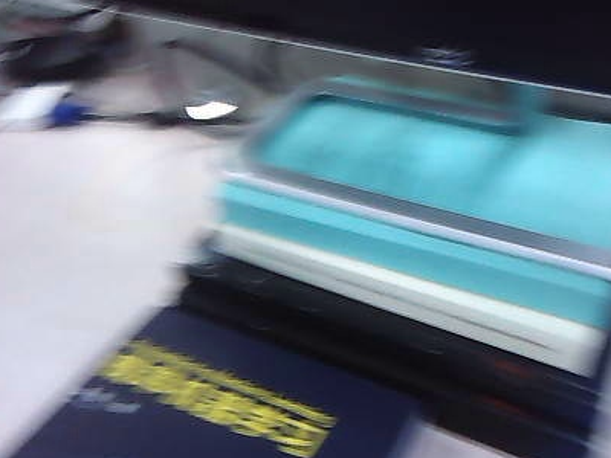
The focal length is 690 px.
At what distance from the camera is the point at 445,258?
392mm

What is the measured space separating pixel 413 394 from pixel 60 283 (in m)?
0.280

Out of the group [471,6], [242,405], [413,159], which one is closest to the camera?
[471,6]

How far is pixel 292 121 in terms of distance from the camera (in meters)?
0.503

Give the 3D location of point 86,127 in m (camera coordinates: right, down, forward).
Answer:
(-0.216, -0.100, 0.707)

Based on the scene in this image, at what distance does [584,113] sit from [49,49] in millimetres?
557

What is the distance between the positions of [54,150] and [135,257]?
0.191 m

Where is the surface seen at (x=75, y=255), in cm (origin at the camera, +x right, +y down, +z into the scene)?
(-17.8, 2.1, 55.5)

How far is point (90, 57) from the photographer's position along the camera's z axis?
75.5 cm

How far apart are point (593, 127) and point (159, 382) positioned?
33.3 cm

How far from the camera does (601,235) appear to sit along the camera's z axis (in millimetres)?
386

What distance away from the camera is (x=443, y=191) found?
428 millimetres

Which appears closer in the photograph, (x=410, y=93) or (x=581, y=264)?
(x=581, y=264)

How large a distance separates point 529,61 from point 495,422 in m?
0.199

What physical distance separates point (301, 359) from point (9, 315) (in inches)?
8.65

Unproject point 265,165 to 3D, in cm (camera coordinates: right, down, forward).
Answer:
(-2.6, -4.1, 45.4)

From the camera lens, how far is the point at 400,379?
0.407 m

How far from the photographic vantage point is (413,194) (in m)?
0.428

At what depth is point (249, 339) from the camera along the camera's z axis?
445 mm

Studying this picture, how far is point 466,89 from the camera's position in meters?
0.521

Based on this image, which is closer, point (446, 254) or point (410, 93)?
point (446, 254)

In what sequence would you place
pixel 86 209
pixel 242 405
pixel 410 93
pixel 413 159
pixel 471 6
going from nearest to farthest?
pixel 471 6, pixel 242 405, pixel 413 159, pixel 410 93, pixel 86 209

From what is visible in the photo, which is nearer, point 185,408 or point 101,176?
point 185,408
